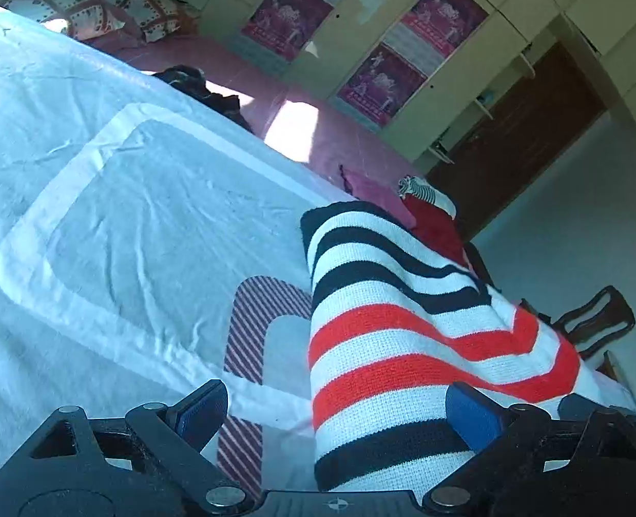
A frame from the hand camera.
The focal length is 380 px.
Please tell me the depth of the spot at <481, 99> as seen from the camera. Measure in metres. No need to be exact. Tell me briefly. Estimated at 2.6 m.
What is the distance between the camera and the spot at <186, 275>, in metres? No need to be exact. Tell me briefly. Close to 0.2 m.
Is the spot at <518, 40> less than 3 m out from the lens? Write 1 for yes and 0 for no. 1
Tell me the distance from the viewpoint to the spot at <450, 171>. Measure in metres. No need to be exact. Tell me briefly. Close to 3.1 m.
